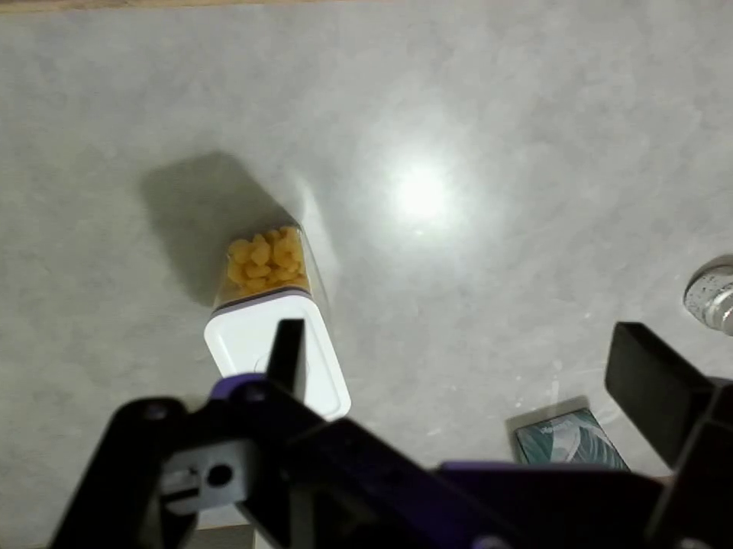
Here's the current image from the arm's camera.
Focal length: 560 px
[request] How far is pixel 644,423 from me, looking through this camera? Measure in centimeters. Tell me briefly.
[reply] Around 14.2cm.
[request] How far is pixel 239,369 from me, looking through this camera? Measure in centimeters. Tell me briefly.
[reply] Around 51.7cm.
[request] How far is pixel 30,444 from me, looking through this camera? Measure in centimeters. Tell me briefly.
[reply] Around 74.9cm.
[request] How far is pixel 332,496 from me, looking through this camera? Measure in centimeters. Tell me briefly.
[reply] Around 8.8cm.
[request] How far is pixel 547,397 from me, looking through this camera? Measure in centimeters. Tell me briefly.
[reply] Around 82.9cm.
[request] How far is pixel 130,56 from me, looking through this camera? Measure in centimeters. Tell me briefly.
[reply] Around 51.2cm.
